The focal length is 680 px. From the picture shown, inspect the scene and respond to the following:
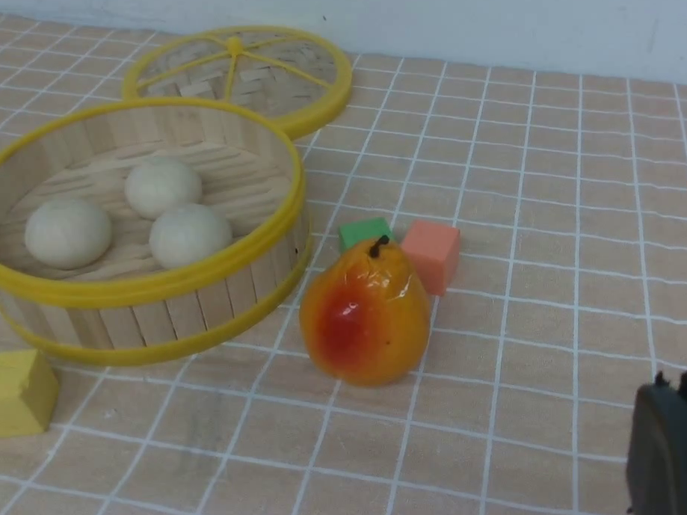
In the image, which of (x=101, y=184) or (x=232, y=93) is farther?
(x=232, y=93)

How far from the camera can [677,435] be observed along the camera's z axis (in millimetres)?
88

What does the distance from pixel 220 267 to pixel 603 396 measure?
0.25 meters

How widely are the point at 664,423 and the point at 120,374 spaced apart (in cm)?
39.9

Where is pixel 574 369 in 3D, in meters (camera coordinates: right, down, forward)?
(0.147, 0.072, 0.420)

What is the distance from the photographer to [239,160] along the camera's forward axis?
570mm

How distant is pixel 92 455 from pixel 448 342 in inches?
8.77

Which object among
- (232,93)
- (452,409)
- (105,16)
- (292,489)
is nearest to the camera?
(292,489)

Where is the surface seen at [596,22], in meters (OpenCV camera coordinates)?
(0.257, -0.239, 0.677)

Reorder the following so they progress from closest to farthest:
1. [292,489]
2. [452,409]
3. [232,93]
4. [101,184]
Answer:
[292,489], [452,409], [101,184], [232,93]

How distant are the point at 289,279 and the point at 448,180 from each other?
0.18 m

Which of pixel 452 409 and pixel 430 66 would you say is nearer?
pixel 452 409

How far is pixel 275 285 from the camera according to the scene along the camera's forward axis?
46.8 centimetres

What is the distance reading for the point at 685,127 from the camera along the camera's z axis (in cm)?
62.7

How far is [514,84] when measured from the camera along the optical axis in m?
0.70

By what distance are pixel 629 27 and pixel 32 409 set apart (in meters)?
0.62

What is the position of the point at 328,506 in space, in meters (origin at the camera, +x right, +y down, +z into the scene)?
(-0.008, 0.133, 0.362)

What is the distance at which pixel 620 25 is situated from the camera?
67.1 cm

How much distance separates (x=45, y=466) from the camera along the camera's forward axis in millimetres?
394

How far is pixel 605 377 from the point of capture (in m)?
0.41

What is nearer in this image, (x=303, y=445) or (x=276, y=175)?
(x=303, y=445)

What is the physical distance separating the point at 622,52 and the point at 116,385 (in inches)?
22.81

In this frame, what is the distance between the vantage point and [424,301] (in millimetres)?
398
